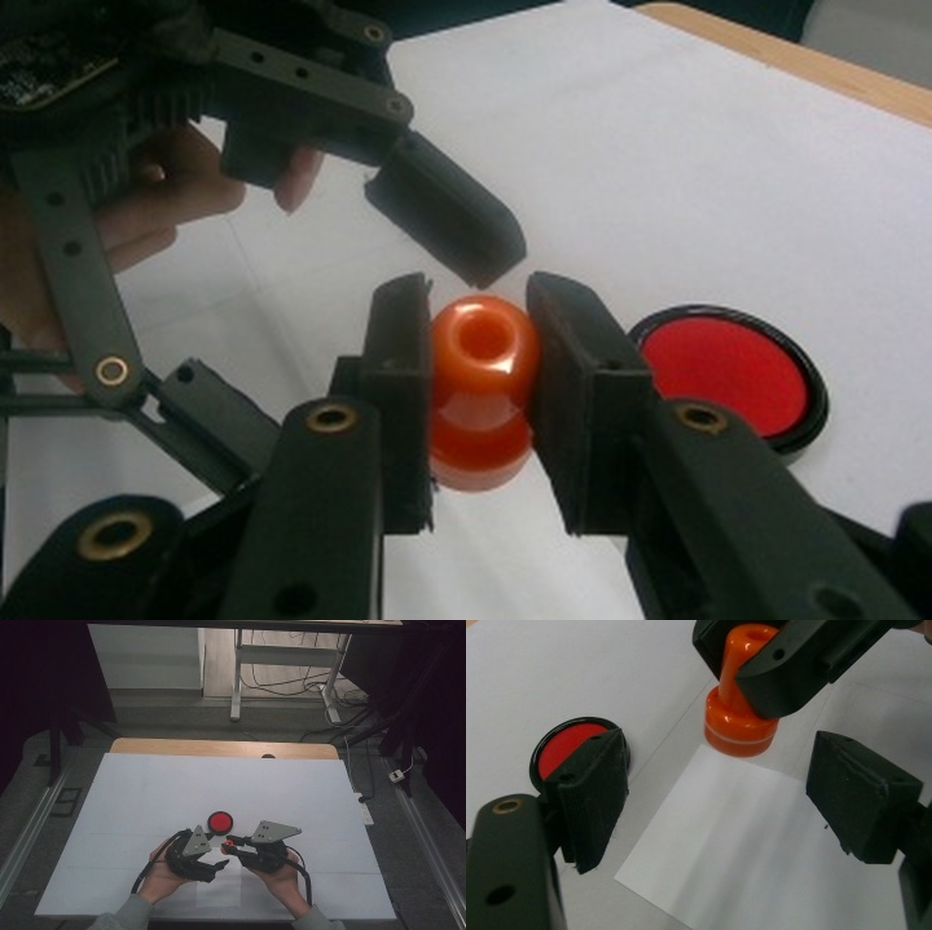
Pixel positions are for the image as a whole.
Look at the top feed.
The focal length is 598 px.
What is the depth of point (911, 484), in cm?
19.2
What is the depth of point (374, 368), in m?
0.075
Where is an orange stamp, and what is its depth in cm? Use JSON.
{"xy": [481, 374], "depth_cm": 9.1}
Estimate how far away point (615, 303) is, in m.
0.260
